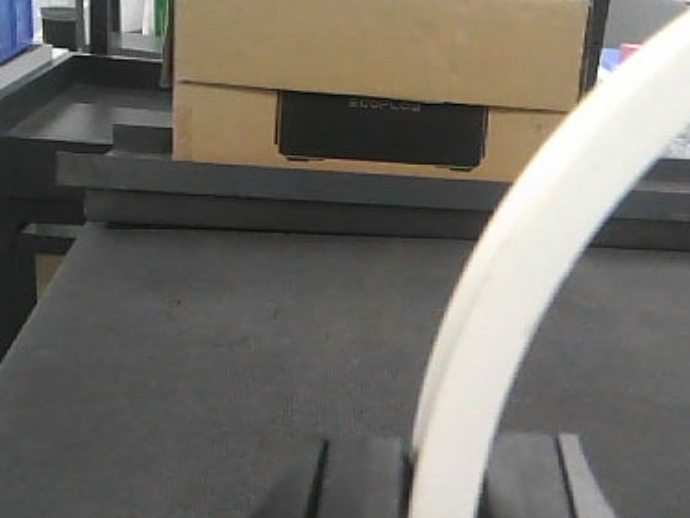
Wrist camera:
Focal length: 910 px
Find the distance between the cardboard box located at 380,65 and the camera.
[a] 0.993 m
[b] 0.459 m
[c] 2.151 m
[a]
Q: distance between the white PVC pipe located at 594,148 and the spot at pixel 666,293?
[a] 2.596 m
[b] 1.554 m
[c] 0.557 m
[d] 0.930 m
[d]
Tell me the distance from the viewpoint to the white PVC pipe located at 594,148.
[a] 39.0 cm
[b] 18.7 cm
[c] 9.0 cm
[c]
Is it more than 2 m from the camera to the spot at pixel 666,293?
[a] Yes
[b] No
[b]
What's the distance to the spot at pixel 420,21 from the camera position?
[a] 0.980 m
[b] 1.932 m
[a]
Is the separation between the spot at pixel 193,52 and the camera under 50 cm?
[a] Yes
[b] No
[b]
